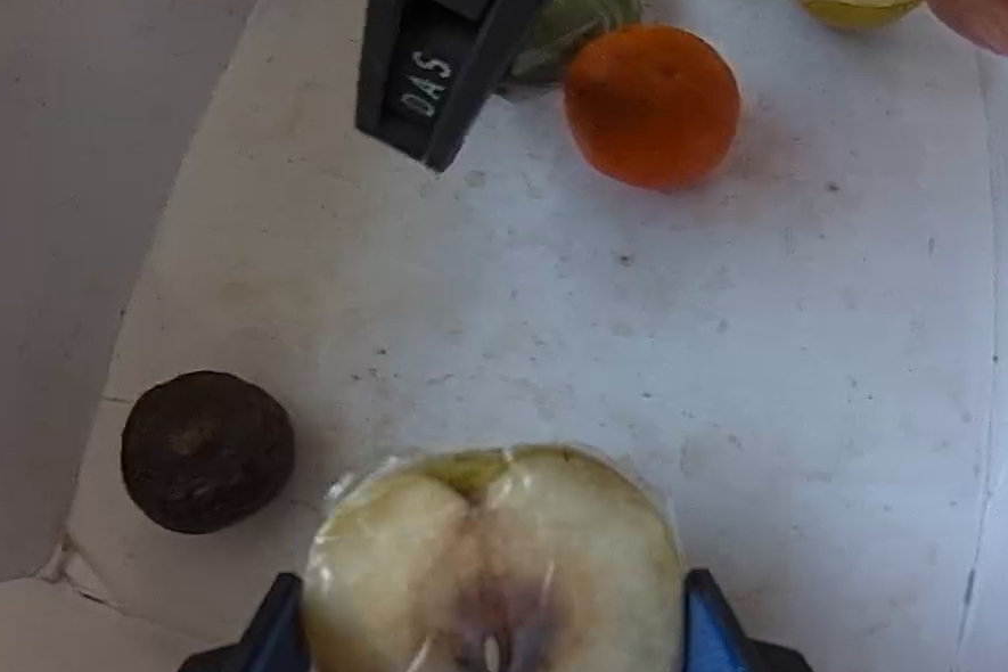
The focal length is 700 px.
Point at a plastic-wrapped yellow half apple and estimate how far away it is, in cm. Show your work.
Position in the image: (489, 605)
Edges: (309, 645), (682, 611)
Span in pixels = √((682 - 309)² + (645 - 611)²) = 375 px
Real span ≈ 5.7 cm
Depth = focal length · real span / span in pixels = 700 · 5.7 / 375 = 10.6 cm
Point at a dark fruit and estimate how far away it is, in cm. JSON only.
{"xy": [204, 445], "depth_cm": 14.2}
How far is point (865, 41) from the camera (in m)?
0.168
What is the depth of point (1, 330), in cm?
13.4
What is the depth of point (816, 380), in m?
0.154
